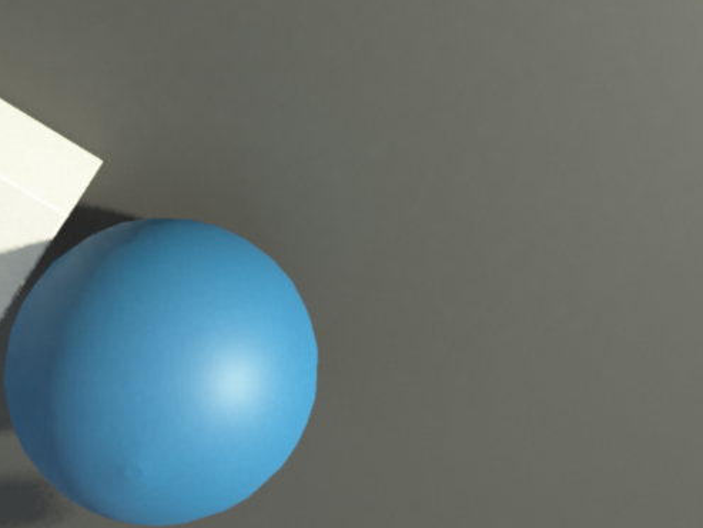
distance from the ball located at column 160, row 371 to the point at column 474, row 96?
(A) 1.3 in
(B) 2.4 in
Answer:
B
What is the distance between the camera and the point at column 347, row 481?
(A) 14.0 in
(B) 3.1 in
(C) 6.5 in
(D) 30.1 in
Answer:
C
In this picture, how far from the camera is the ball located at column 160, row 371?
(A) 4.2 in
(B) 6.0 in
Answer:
A
